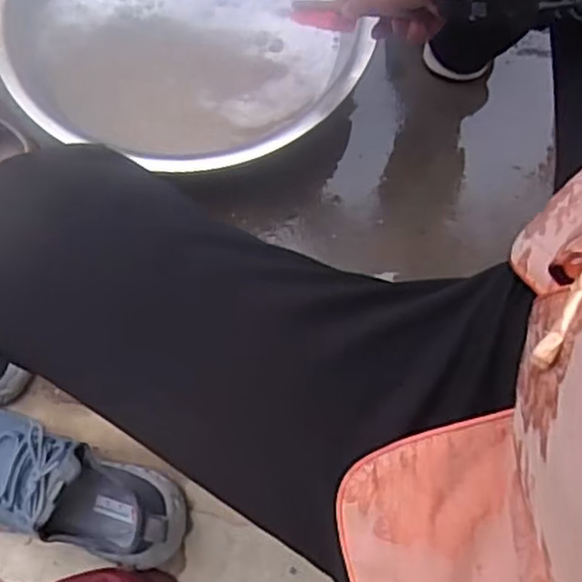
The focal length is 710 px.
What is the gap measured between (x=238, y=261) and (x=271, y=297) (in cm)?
2.9

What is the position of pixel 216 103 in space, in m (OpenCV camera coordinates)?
(-0.092, -0.231, 0.844)

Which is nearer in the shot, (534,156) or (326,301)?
(326,301)

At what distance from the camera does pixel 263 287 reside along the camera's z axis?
0.415 metres

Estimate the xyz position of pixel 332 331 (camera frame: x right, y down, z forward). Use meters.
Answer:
(0.022, 0.021, 0.417)

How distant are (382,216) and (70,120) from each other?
1.267 ft

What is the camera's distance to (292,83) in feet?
2.851

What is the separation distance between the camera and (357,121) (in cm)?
90.8

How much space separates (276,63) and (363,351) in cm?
55.6

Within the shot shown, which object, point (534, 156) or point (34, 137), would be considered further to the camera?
point (534, 156)

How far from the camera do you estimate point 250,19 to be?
0.879 m

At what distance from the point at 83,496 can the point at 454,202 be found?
534 mm

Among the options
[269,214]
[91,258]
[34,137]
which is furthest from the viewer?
[269,214]

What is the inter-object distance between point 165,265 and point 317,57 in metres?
0.554

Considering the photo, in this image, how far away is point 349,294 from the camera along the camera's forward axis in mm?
440

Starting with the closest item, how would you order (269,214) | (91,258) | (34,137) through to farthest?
(91,258), (34,137), (269,214)

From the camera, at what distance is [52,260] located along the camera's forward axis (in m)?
0.385

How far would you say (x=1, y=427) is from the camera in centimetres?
71.1

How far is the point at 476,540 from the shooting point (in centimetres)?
37.6

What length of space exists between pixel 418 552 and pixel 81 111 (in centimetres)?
60.9

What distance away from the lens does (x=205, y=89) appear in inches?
33.31

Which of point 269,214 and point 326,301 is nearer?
point 326,301

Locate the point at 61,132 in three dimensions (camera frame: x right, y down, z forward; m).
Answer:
(-0.258, -0.178, 0.754)
